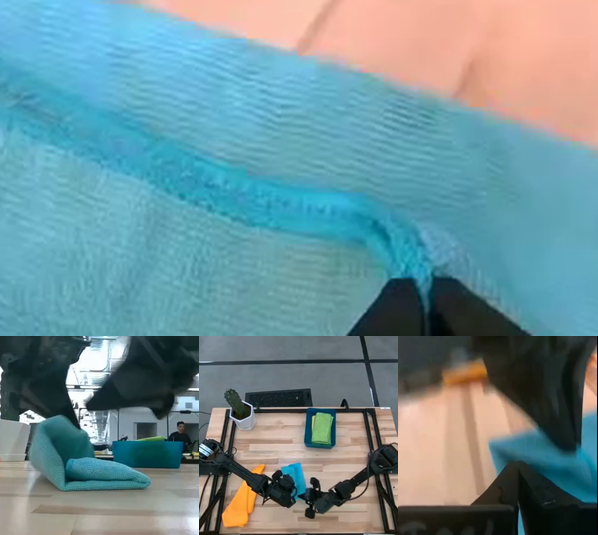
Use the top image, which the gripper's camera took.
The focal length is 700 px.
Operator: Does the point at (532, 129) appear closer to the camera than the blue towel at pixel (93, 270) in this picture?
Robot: Nope.
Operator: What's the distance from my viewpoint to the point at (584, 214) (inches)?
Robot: 6.9
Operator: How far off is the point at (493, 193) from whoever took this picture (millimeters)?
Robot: 175
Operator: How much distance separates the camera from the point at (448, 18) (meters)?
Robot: 0.200
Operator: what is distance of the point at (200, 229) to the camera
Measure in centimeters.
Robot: 16.7
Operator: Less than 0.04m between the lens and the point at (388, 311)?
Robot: Nope.
